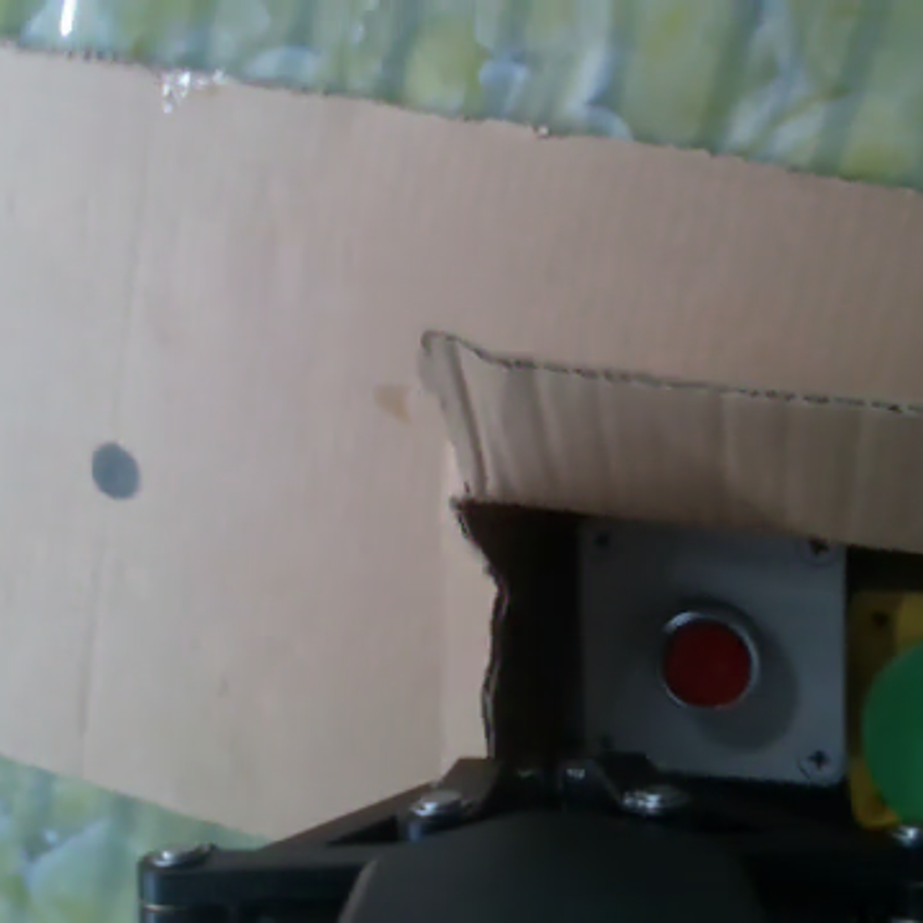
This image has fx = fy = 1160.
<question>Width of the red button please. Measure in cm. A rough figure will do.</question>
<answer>2</answer>
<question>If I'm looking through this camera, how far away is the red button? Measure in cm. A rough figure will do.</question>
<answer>29</answer>
